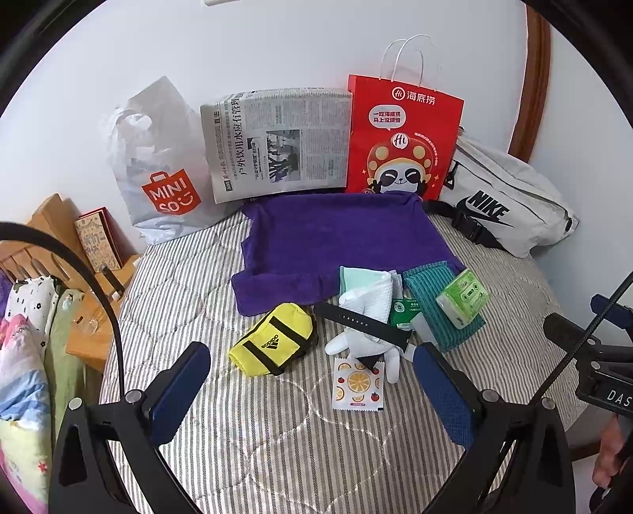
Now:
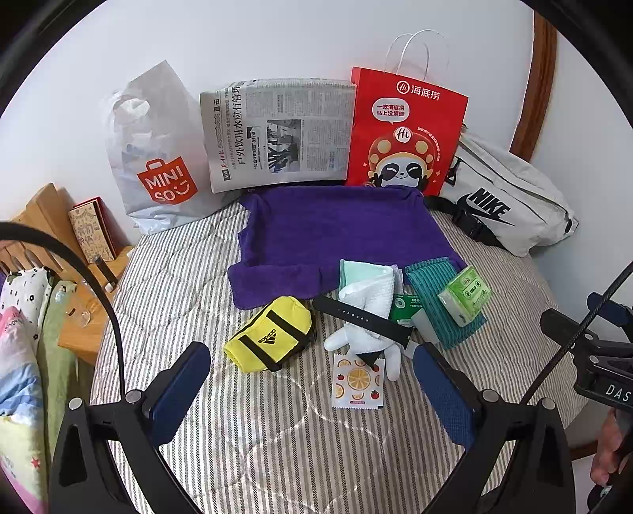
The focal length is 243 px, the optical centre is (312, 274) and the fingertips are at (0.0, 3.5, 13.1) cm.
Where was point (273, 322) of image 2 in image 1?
[275, 328]
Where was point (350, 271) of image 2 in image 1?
[349, 277]
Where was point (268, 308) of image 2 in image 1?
[271, 315]
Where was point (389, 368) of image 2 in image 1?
[388, 371]
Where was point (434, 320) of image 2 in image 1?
[432, 324]
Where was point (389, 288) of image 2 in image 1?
[388, 293]
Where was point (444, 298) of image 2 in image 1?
[442, 302]
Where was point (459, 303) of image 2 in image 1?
[456, 306]
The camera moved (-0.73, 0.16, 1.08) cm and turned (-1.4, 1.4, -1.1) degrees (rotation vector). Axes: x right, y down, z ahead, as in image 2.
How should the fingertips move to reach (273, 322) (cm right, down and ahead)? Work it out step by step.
Match in image 1: (275, 328)
Lens distortion: small
With the camera's turn undone = (275, 328) rotated by (1.4, -1.4, 1.1) degrees = (268, 321)
Parallax in x = 268 − 273 = -5 px, too small to triangulate
Estimated depth ≈ 29.3 cm
Right of the camera ≈ -4.9 cm
Down from the camera ≈ 6.0 cm
From the fingertips = (right, down, depth) − fingertips = (-4.9, 6.0, 29.3) − (0.0, 3.5, 13.1) = (-4.9, 2.5, 16.2) cm
Is that point where the fingertips would close? no
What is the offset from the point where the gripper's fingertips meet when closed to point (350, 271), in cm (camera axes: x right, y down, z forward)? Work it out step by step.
Match in image 1: (349, 277)
Lens distortion: small
With the camera's turn undone = (349, 277) rotated by (1.4, -1.4, 1.1) degrees = (343, 272)
Parallax in x = 343 − 350 = -7 px, too small to triangulate
Estimated depth ≈ 31.1 cm
Right of the camera = (x − centre x) × depth / focal length = (350 − 312) × 31.1 / 243 = 4.9 cm
Down from the camera = (y − centre y) × depth / focal length = (271 − 274) × 31.1 / 243 = -0.4 cm
From the fingertips = (right, down, depth) − fingertips = (4.9, -0.4, 31.1) − (0.0, 3.5, 13.1) = (4.9, -3.9, 18.0) cm
Is that point where the fingertips would close? no
